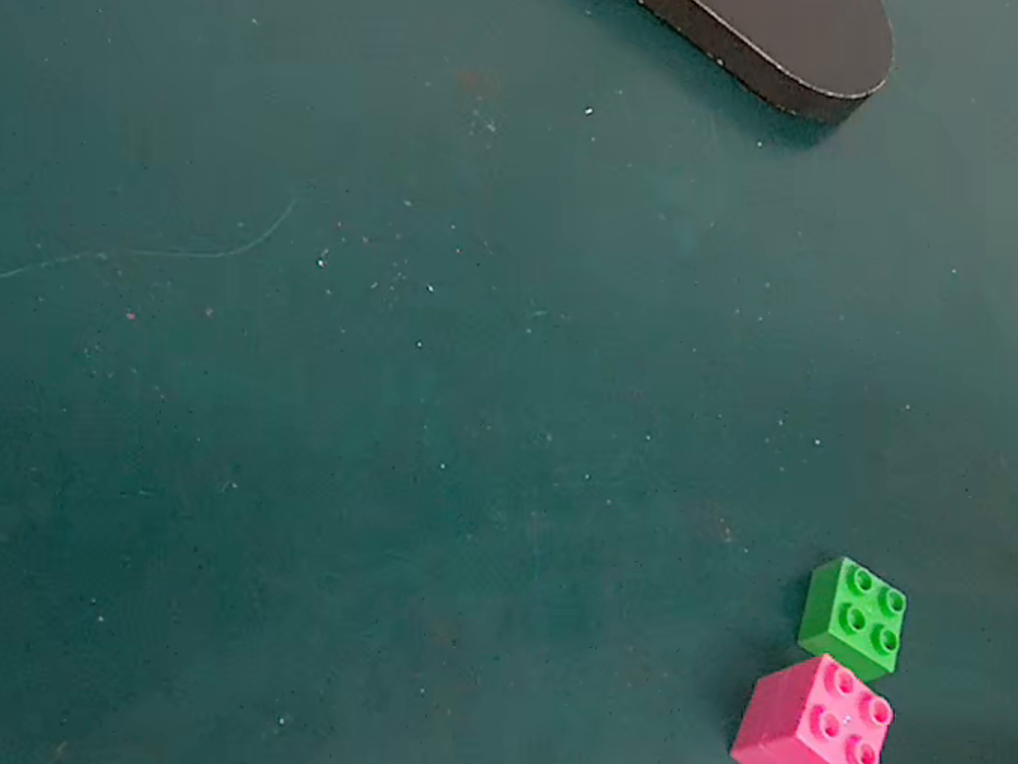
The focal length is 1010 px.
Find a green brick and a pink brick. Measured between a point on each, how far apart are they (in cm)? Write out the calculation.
Green brick: at (857, 605), depth ≈ 37.0 cm
Pink brick: at (817, 725), depth ≈ 32.1 cm
Gap across the image ≈ 4.0 cm
Depth gap = 37.0 - 32.1 = 4.9 cm
Total distance = √(gap across the image² + depth gap²) = √(4.0² + 4.9²) = 6.3 cm
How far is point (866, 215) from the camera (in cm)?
48.6
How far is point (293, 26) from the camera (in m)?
0.367
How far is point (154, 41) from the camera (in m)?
0.338
